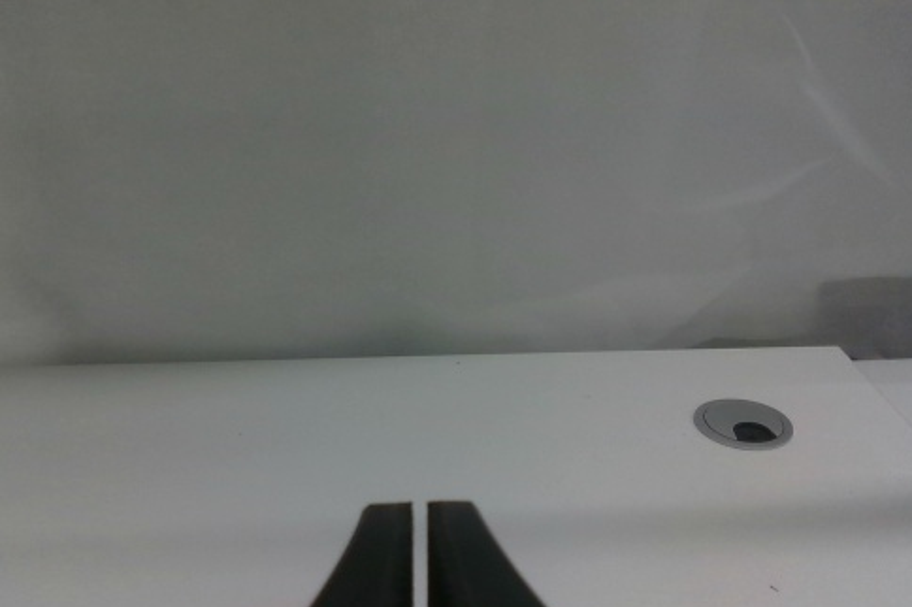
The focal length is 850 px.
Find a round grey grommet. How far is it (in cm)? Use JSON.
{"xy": [737, 423], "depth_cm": 51.0}
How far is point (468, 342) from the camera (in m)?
0.624
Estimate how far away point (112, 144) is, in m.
0.548
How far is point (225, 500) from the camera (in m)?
0.463
